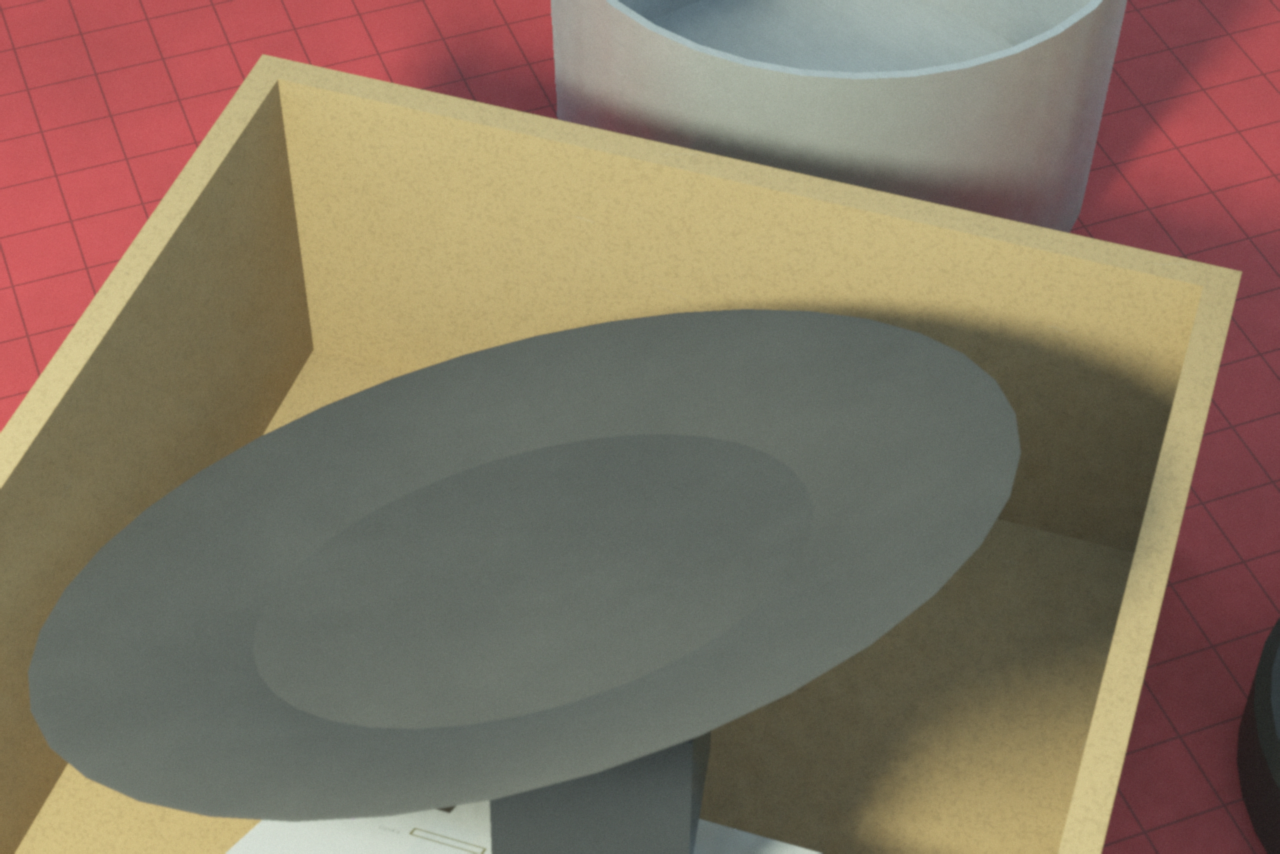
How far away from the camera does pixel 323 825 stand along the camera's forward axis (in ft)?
1.991

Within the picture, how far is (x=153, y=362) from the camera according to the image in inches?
27.92

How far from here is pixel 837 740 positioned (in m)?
0.726

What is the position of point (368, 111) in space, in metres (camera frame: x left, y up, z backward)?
(0.082, 0.095, -0.745)

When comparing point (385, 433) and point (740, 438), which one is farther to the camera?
point (385, 433)

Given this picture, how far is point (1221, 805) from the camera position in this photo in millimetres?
714

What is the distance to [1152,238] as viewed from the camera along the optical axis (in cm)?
87.7

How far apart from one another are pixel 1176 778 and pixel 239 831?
272 millimetres

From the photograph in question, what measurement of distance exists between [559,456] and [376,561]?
0.205 ft

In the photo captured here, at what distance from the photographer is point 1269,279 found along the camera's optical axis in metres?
0.863

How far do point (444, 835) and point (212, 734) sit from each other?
77 mm

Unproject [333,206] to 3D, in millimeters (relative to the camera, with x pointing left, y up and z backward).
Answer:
(97, 70, -780)

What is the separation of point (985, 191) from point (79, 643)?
344 mm

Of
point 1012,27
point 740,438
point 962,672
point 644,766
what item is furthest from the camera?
point 1012,27

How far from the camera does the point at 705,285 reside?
29.59 inches

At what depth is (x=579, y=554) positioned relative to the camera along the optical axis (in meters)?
0.616

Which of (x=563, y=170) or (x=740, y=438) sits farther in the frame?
(x=563, y=170)

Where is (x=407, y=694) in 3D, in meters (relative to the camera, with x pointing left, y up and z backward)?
(0.054, -0.062, -0.572)

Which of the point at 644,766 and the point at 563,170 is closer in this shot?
the point at 644,766

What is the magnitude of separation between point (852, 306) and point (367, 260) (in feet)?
0.531

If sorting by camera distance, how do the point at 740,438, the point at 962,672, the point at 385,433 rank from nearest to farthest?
the point at 740,438, the point at 385,433, the point at 962,672

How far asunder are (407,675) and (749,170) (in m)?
0.212

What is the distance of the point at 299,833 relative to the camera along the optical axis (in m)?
0.600
